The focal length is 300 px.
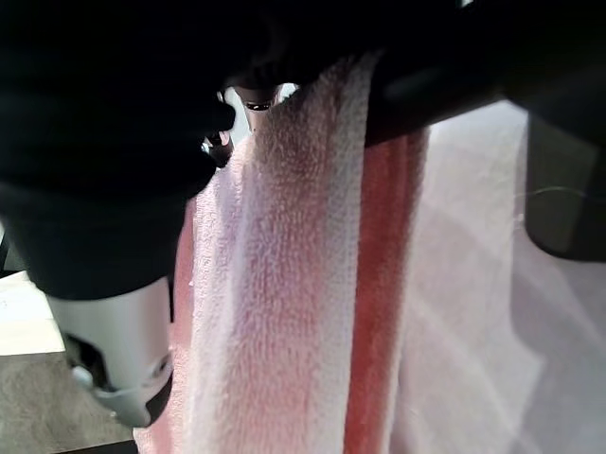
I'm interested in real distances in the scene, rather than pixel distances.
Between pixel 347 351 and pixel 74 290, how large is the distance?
67 millimetres

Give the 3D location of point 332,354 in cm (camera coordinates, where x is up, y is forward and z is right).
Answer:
(-3.1, 8.2, 1.2)

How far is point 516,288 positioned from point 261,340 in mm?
129

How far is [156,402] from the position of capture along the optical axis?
85 mm

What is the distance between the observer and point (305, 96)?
0.073 meters

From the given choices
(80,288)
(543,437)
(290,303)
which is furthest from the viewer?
(543,437)

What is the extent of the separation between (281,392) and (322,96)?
8.1 centimetres

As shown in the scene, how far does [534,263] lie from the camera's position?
0.138 metres

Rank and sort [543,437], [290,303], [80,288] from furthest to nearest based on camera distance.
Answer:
[543,437], [290,303], [80,288]

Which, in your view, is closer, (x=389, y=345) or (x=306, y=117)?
(x=306, y=117)

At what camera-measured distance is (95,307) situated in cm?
6.6

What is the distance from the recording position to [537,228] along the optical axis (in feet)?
0.456

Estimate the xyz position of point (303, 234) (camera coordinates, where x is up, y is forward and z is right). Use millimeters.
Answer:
(2, 81, 4)

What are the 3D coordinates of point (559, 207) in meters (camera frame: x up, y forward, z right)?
(0.015, 0.132, 0.120)

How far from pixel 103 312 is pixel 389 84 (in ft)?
0.266

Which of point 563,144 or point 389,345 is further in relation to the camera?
point 563,144

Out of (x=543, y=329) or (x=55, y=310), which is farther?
(x=543, y=329)

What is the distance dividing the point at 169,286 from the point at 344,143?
57 millimetres

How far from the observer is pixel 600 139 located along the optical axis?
0.325 ft

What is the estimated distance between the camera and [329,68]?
2.77 inches

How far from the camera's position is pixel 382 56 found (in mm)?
66

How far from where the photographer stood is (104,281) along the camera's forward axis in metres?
0.064

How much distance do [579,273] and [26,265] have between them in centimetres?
18.7
